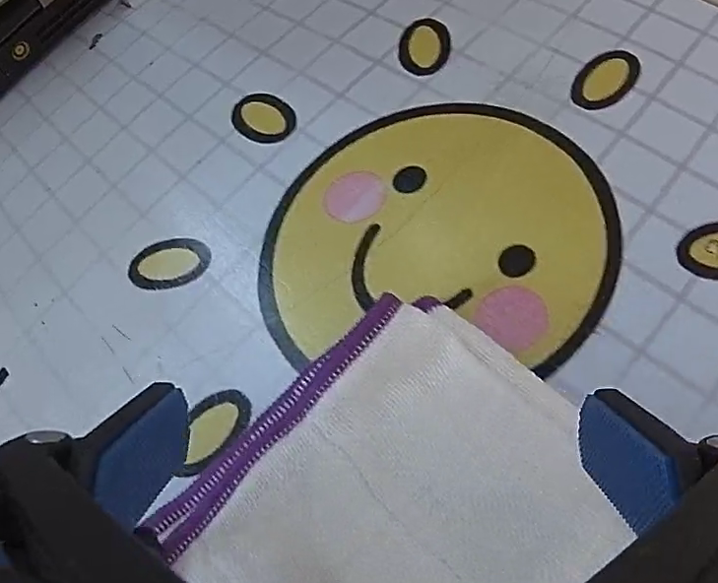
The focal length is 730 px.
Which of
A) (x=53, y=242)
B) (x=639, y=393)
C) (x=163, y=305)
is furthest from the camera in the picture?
(x=53, y=242)

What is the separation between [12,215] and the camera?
0.973ft

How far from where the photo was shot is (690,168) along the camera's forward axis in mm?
224

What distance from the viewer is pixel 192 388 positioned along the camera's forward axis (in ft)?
0.760

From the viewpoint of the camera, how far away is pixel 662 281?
0.683 ft

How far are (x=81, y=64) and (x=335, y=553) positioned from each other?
27.3 cm

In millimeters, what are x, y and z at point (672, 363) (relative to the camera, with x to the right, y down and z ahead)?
(89, 22, 195)

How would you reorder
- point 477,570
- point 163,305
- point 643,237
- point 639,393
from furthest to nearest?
point 163,305
point 643,237
point 639,393
point 477,570

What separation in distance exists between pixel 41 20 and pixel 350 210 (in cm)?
21.6

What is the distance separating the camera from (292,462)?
0.203m

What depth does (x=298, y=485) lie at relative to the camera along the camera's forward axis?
0.200 meters

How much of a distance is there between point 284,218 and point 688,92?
0.502 ft

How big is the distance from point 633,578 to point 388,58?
9.86 inches

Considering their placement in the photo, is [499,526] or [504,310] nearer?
[499,526]

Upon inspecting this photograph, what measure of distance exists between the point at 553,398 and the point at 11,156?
0.873ft

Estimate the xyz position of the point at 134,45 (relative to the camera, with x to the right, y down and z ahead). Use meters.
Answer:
(-0.111, -0.118, 0.334)

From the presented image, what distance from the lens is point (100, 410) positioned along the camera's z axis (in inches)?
9.31

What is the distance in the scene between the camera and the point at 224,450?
218mm

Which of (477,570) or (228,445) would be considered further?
(228,445)

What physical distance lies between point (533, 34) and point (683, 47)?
0.196ft

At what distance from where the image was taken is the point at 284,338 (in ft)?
0.763

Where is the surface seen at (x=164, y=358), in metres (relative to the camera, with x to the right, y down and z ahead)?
(-0.065, 0.023, 0.240)

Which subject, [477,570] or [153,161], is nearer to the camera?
[477,570]
